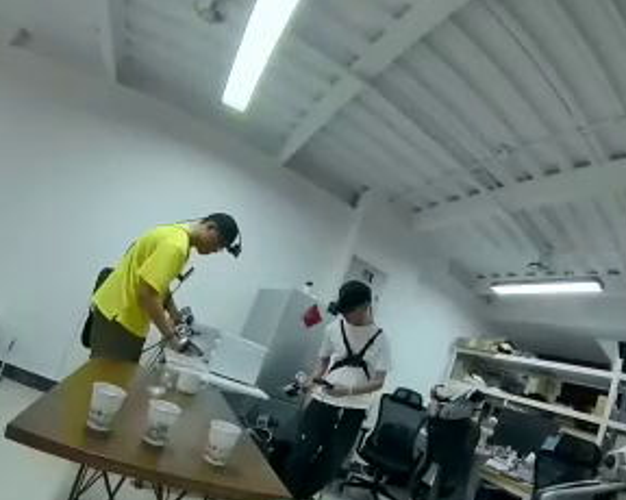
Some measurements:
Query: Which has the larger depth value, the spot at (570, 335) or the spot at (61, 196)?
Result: spot at (570, 335)
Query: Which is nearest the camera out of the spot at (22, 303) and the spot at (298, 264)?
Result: spot at (22, 303)
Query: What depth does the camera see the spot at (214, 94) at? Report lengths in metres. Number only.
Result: 2.91
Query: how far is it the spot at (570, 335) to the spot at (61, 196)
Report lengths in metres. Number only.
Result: 5.62
